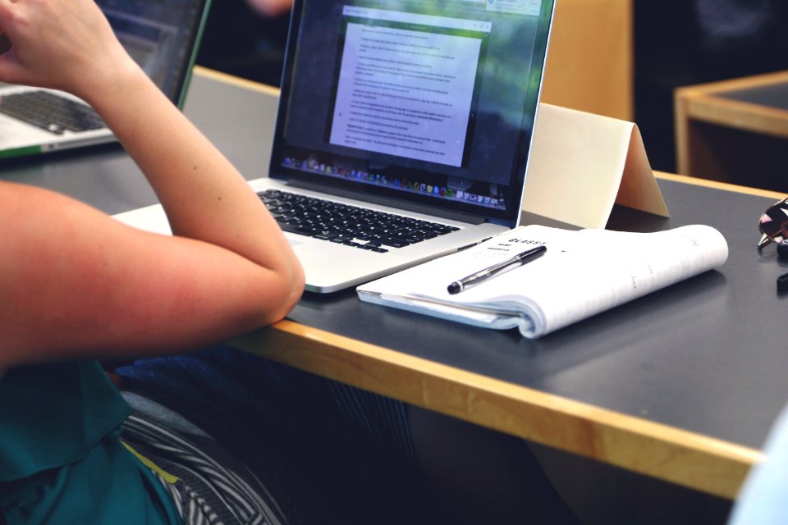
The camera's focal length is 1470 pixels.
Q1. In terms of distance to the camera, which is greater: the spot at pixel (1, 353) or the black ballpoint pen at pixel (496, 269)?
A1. black ballpoint pen at pixel (496, 269)

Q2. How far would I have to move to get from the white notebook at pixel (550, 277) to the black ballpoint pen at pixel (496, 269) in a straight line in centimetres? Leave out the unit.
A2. 6

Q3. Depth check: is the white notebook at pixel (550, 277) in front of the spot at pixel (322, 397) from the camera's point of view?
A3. yes

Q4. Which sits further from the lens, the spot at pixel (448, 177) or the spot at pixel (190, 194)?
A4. spot at pixel (448, 177)

